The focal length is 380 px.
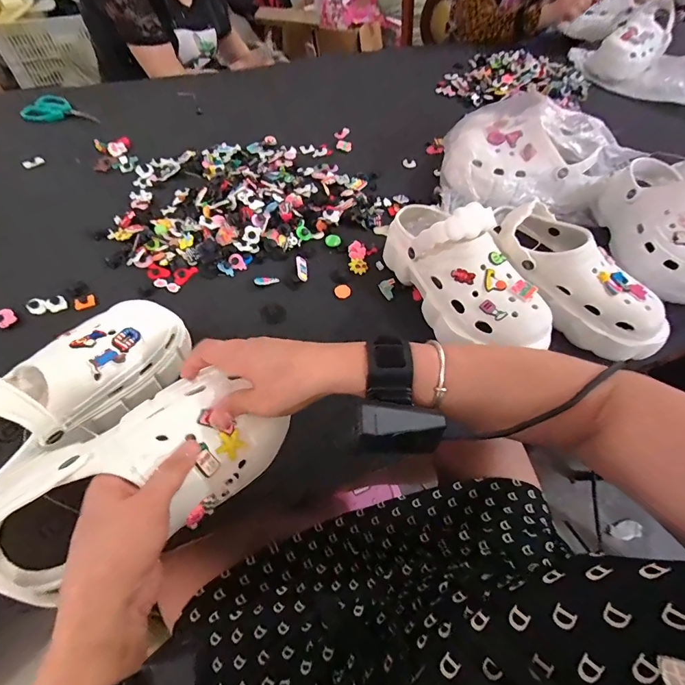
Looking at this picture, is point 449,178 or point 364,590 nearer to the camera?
point 364,590

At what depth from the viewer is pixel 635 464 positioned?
0.953ft

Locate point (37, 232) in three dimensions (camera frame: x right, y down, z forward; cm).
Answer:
(-46.5, -16.8, 58.3)

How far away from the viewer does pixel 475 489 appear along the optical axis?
587 mm

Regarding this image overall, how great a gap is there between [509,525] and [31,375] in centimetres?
59.3

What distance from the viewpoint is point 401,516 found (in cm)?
58.4

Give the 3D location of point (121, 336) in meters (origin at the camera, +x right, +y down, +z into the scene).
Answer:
(-0.220, -0.006, 0.381)

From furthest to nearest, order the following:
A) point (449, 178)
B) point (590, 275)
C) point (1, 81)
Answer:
point (1, 81) > point (449, 178) > point (590, 275)

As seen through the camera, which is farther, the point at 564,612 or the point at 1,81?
the point at 1,81

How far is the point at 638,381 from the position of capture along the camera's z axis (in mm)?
295

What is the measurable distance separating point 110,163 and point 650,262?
881 mm

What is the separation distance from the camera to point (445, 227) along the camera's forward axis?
44.1 cm

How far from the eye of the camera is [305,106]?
2.19m

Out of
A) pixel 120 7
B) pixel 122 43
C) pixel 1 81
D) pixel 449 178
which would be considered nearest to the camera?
pixel 449 178

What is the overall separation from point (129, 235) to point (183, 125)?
0.34m

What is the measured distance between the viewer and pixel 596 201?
0.62 m

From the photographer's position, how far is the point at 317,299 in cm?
53.5

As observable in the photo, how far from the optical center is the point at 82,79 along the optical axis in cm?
201.4

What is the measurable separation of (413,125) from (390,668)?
1.02 meters

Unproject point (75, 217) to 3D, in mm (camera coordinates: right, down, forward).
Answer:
(-424, -199, 606)

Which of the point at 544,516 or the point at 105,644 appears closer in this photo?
the point at 105,644

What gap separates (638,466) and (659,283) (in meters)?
0.38

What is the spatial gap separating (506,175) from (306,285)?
1.190 feet
